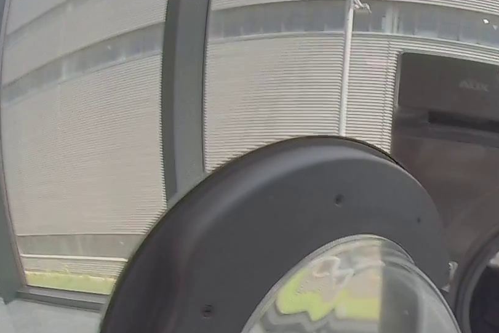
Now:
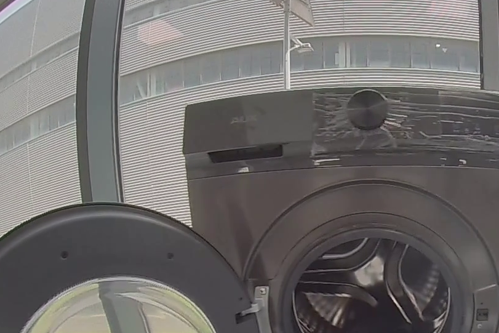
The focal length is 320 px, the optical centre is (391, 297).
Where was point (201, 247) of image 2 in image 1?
[436, 215]
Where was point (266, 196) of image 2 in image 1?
[482, 171]
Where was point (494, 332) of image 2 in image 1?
out of view
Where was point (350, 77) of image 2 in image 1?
[475, 54]
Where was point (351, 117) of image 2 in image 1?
out of view
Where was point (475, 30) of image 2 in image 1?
out of view
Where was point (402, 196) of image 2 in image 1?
out of view
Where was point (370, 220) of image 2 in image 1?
out of view
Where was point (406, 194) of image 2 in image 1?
out of view
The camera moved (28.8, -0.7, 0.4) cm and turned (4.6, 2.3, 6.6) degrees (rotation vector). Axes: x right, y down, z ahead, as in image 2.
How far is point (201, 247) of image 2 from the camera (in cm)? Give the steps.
Same point in image 1: (436, 215)
Lens distortion: too large to triangulate
Estimated depth ≈ 39.5 cm
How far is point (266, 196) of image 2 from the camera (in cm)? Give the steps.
Same point in image 1: (482, 171)
Lens distortion: too large to triangulate
Estimated depth ≈ 46.3 cm
